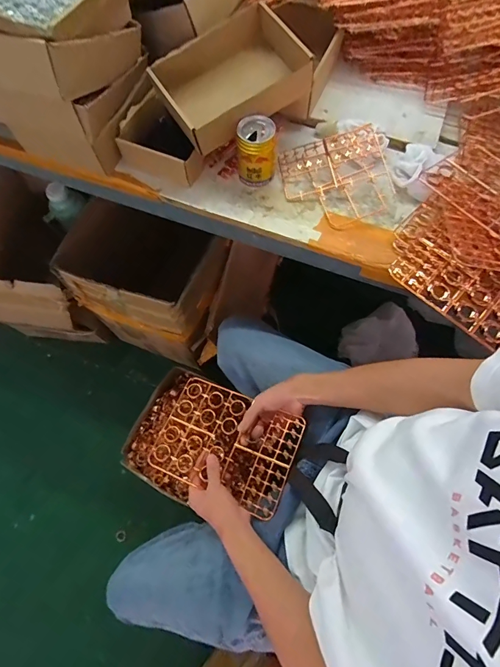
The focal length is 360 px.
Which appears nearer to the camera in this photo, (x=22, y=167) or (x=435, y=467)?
(x=435, y=467)

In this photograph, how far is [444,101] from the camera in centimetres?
62.2

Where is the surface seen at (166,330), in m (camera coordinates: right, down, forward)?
(-0.207, -0.008, 0.888)

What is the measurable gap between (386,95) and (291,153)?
22.1cm

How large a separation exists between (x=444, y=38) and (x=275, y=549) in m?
0.857

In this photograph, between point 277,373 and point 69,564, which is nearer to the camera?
point 277,373

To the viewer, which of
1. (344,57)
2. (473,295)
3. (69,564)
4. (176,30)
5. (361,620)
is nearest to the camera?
(361,620)

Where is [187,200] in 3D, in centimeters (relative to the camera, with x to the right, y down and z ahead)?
(-10.5, -22.4, 60.3)

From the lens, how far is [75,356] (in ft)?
4.054

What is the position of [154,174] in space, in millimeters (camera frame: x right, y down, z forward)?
(-168, -280, 628)

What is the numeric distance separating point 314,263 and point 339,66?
374 mm

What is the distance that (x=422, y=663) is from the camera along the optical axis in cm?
22.1

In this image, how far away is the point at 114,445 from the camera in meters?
1.087

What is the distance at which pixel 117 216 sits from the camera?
73.2 centimetres

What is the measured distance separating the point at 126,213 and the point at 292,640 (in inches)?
29.20

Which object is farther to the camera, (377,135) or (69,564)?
(69,564)

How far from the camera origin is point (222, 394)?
63.6 cm

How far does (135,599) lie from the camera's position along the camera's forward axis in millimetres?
565

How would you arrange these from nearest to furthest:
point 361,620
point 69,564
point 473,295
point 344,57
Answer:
point 361,620, point 473,295, point 344,57, point 69,564

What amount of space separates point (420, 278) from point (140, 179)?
1.612ft

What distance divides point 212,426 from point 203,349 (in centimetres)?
33.2

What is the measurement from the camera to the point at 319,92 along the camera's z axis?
25.88 inches

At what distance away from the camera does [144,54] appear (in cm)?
60.0
